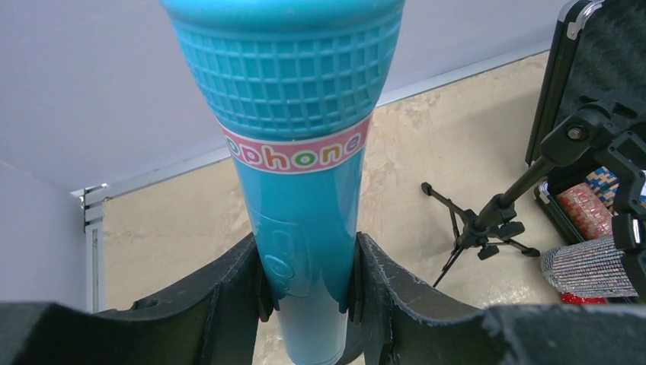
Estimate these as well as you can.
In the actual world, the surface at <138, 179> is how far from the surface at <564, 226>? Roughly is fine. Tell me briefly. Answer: A string stretched from the surface at <138, 179> to the surface at <564, 226> would measure 624 mm.
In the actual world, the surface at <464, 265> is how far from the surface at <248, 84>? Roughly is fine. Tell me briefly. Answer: A string stretched from the surface at <464, 265> to the surface at <248, 84> would measure 425 mm.
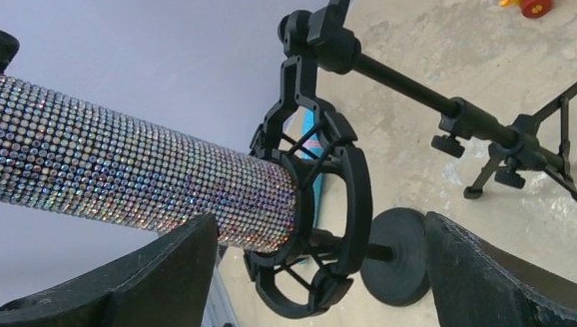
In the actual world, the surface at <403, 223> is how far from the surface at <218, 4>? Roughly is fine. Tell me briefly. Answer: A string stretched from the surface at <403, 223> to the surface at <218, 4> would measure 445 mm.
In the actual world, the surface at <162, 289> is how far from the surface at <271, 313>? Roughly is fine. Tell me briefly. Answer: A string stretched from the surface at <162, 289> to the surface at <271, 313> would measure 599 mm.
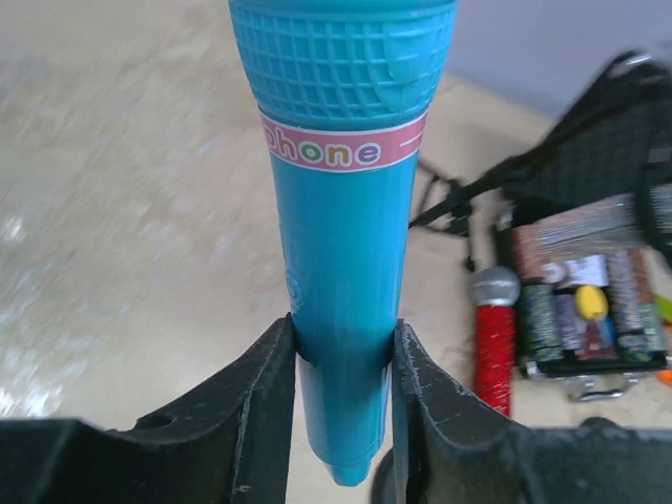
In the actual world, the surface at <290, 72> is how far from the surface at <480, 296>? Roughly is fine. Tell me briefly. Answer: A string stretched from the surface at <290, 72> to the surface at <480, 296> would measure 470 mm.
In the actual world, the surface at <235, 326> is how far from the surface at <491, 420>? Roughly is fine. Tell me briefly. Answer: A string stretched from the surface at <235, 326> to the surface at <491, 420> would measure 352 mm.
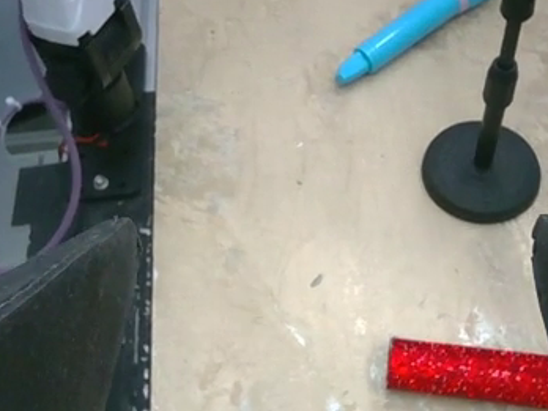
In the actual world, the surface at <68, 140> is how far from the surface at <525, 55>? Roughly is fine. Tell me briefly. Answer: A string stretched from the surface at <68, 140> to the surface at <525, 55> would measure 476 mm.
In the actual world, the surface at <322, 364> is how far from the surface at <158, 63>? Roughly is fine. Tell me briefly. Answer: A string stretched from the surface at <322, 364> to the surface at <158, 63> would measure 380 mm.
